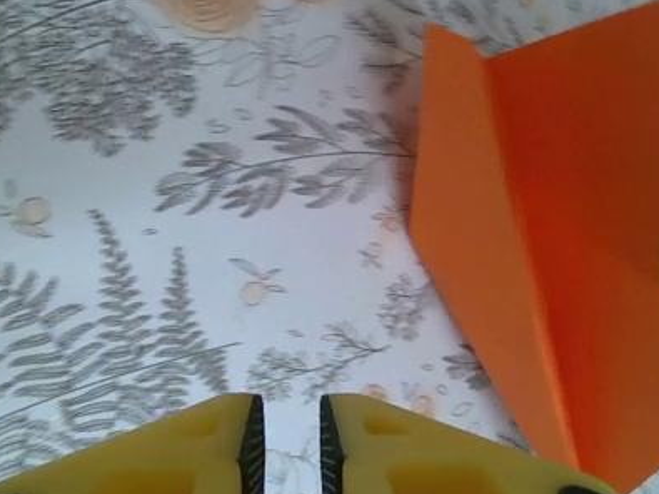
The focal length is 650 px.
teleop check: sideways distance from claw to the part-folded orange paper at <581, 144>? 9.4 centimetres right
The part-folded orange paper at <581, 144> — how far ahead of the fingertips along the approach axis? 12.2 centimetres
